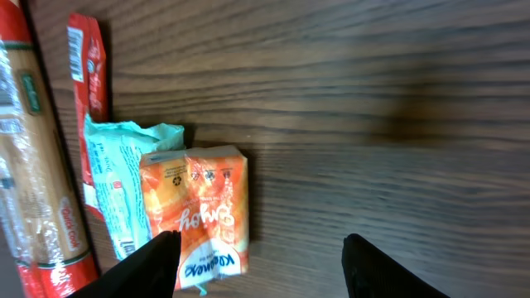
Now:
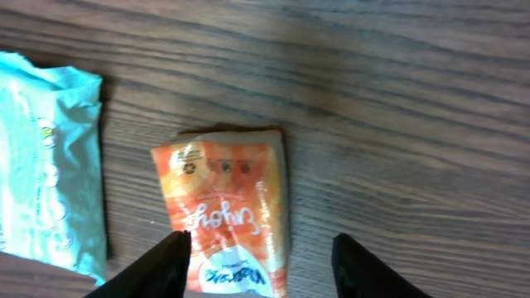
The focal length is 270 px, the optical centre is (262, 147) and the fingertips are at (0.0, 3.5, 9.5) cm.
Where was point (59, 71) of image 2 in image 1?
[157, 128]
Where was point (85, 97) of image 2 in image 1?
[175, 143]
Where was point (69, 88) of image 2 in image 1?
[164, 139]
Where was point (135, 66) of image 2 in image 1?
[201, 112]
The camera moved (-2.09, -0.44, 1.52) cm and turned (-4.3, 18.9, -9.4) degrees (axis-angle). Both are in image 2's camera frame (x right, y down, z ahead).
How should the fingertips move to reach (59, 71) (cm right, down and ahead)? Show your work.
Match in image 1: (157, 128)
Lens distortion: small, but there's too little parallax to triangulate reliably
Depth ~ 10.8 cm
Right of the camera ~ -8.3 cm
Down from the camera ~ -3.1 cm
Offset = (right, down, depth) - fingertips = (-8.3, -3.1, 10.8) - (0.0, 3.5, 9.5) = (-8.3, -6.6, 1.3) cm
Between the fingers? no
